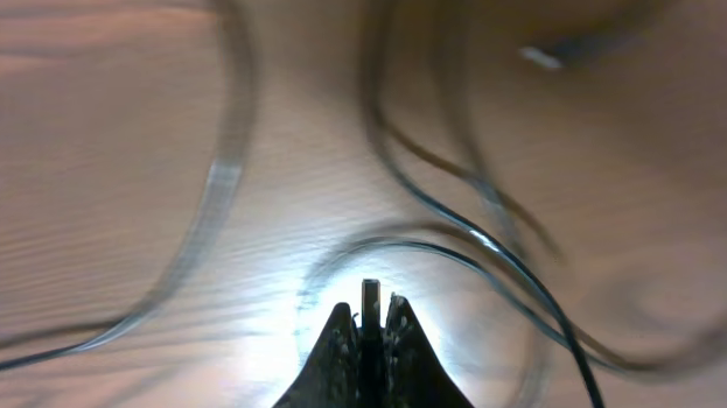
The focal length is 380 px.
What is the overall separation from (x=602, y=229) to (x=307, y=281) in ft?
0.539

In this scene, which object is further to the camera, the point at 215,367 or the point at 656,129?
the point at 215,367

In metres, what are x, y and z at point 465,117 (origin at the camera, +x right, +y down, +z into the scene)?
(0.053, -0.045, 0.197)

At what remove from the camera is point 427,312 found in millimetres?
214

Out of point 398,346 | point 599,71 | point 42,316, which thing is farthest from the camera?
point 42,316

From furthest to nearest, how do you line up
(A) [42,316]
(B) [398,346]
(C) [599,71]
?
(A) [42,316], (C) [599,71], (B) [398,346]

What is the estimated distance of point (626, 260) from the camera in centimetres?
20.8

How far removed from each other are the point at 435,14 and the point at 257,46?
0.301 ft

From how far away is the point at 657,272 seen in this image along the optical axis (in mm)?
209

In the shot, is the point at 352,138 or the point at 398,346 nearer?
the point at 398,346

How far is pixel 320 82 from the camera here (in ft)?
0.636

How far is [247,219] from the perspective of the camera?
0.205 metres

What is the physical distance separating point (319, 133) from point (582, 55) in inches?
5.56

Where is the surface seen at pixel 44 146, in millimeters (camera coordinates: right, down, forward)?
(-170, -31, 199)

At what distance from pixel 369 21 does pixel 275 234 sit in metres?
0.121

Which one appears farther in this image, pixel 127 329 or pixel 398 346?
pixel 127 329

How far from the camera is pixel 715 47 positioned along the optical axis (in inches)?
7.52

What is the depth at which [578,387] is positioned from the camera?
22.0 centimetres

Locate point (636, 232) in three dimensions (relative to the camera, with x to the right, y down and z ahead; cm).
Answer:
(14.9, 1.6, 20.6)

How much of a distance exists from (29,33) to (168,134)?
0.277ft

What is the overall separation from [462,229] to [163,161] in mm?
164

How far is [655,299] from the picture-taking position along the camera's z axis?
212 mm

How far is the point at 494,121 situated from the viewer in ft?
0.646
